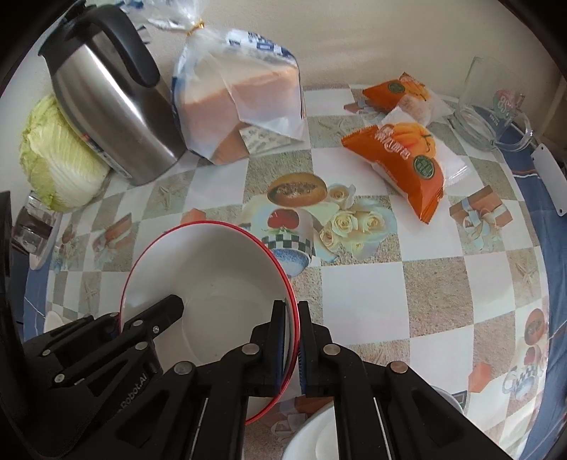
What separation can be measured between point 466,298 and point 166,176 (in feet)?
1.146

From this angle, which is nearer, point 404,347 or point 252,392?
point 252,392

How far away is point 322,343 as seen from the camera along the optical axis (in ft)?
0.275

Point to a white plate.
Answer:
(315, 439)

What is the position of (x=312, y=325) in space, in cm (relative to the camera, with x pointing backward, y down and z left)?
(-9.5, 3.5, -1.2)

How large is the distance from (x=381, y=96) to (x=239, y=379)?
28.8cm

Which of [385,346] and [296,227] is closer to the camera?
[385,346]

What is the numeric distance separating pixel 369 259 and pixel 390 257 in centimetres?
1.8

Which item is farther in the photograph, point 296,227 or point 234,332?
point 296,227

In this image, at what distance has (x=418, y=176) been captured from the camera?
14.3 cm

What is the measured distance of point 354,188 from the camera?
0.184 m

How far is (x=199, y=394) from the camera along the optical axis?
0.061 meters

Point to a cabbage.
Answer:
(57, 159)

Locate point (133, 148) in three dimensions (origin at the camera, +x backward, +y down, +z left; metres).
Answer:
(-0.187, -0.119, 0.180)

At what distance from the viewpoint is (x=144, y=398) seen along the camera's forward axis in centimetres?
4.6

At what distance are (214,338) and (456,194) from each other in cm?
26.1

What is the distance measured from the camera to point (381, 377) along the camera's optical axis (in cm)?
6.4

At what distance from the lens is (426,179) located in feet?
0.468

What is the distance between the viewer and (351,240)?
170mm

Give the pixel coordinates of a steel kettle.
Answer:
(106, 106)

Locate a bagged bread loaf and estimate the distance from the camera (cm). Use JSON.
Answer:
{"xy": [241, 99], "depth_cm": 13.7}

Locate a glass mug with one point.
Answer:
(486, 106)
